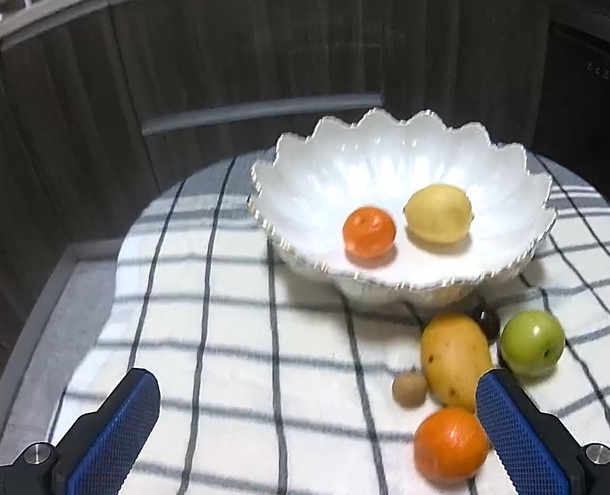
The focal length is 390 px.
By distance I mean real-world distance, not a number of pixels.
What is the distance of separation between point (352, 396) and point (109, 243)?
108.2 centimetres

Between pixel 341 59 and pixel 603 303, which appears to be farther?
pixel 341 59

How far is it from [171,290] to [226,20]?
0.65 metres

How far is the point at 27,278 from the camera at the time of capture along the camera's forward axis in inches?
35.10

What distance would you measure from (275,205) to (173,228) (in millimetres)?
136

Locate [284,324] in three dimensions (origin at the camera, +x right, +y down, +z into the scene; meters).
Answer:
(-0.016, 0.062, 0.309)

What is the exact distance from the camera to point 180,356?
0.29m

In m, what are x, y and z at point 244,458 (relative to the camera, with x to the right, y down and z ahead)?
(-0.040, 0.134, 0.222)

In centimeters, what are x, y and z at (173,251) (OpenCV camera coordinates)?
(-13.8, 0.3, 39.6)

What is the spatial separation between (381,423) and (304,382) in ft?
0.20

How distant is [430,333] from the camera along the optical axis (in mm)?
253

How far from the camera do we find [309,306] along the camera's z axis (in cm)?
32.2

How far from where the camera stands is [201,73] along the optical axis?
0.81 metres

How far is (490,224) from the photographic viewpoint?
1.195 ft

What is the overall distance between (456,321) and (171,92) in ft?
2.71

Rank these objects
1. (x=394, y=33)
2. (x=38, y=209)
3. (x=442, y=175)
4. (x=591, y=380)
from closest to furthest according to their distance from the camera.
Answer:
1. (x=591, y=380)
2. (x=442, y=175)
3. (x=394, y=33)
4. (x=38, y=209)

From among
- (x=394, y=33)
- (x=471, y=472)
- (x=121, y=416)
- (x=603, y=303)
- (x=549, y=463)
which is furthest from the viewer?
(x=394, y=33)

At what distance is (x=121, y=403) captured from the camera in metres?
0.09

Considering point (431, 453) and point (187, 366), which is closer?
point (431, 453)

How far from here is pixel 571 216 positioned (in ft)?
1.24

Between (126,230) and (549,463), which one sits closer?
(549,463)

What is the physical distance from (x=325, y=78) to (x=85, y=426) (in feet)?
2.85

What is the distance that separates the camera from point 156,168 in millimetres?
961
